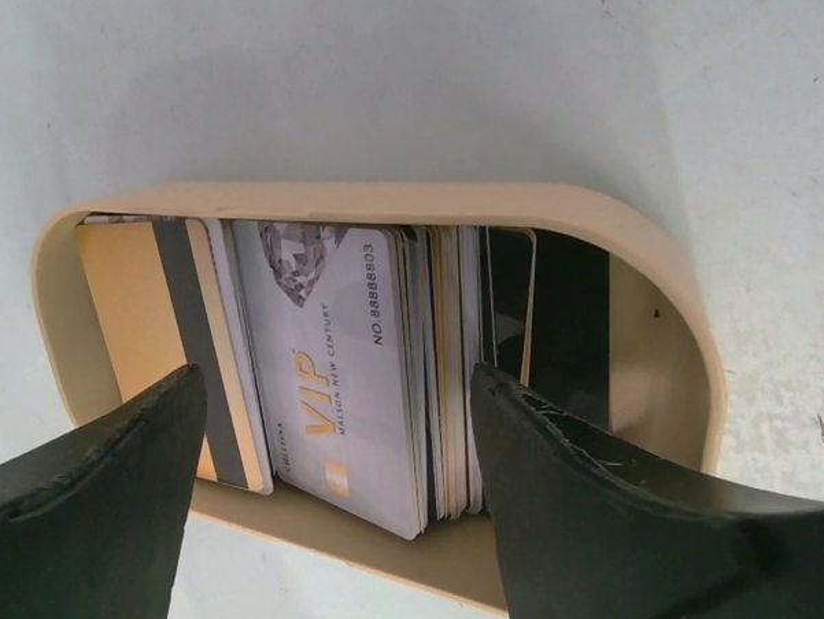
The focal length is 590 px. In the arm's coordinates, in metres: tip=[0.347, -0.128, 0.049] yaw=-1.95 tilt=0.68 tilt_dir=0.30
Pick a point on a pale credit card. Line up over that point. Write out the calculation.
Pale credit card: pixel (317, 269)
Spot straight below the gripper: (343, 371)
Offset right in the picture ≈ -0.007 m
Offset up in the picture ≈ 0.026 m
Picture right, in the arm's axes = (cos(yaw), sin(yaw)) = (cos(-1.95), sin(-1.95)) = (-0.370, -0.929)
Picture up, in the arm's axes = (-sin(yaw), cos(yaw)) = (0.929, -0.370)
Move = offset right × picture right + offset up × picture up = -0.007 × (-0.370, -0.929) + 0.026 × (0.929, -0.370) = (0.027, -0.003) m
New position = tip + move = (0.347, -0.128) + (0.027, -0.003) = (0.374, -0.131) m
Length of the move = √(0.027² + (-0.003)²) = 0.027 m
Lined up already (within 0.02 m)? 0.027 ≥ 0.02, so no
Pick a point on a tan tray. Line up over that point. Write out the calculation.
Tan tray: pixel (668, 400)
Spot straight below the gripper: (343, 371)
Offset right in the picture ≈ 0.075 m
Offset up in the picture ≈ 0.000 m
Picture right, in the arm's axes = (cos(yaw), sin(yaw)) = (cos(-1.95), sin(-1.95)) = (-0.370, -0.929)
Picture up, in the arm's axes = (-sin(yaw), cos(yaw)) = (0.929, -0.370)
Move = offset right × picture right + offset up × picture up = 0.075 × (-0.370, -0.929) + 0.000 × (0.929, -0.370) = (-0.028, -0.070) m
New position = tip + move = (0.347, -0.128) + (-0.028, -0.070) = (0.319, -0.198) m
Length of the move = √((-0.028)² + (-0.070)²) = 0.075 m
Lined up already (within 0.02 m)? 0.075 ≥ 0.02, so no
